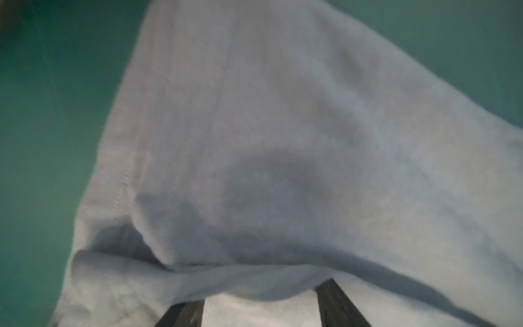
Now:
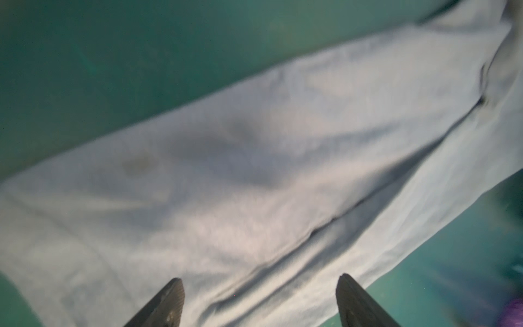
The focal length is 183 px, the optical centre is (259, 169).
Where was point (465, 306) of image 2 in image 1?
out of view
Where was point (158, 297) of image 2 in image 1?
on the gripper
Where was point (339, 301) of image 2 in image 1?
on the gripper
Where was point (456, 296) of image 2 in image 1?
out of view
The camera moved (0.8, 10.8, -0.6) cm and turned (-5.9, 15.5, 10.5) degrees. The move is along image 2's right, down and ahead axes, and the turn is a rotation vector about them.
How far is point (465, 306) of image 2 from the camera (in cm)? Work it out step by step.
Same point in image 1: out of view, so can't triangulate
Depth by eye ≈ 32.7 cm
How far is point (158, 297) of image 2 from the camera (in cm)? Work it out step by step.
Same point in image 1: it moves with the camera, so can't triangulate
Depth by eye ≈ 7.5 cm
